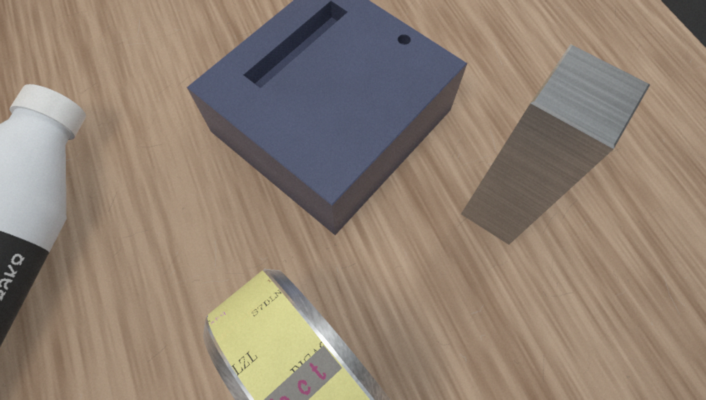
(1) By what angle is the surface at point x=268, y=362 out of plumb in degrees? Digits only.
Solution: 79
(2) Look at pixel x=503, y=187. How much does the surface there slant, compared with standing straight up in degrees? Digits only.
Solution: 0
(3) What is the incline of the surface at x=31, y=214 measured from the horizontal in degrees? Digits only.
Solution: 69
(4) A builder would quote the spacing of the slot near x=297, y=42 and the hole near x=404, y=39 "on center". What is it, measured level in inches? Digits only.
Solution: 2
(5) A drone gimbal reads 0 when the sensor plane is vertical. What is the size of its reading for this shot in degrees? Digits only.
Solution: 67
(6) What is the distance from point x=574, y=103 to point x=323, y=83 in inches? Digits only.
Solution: 5
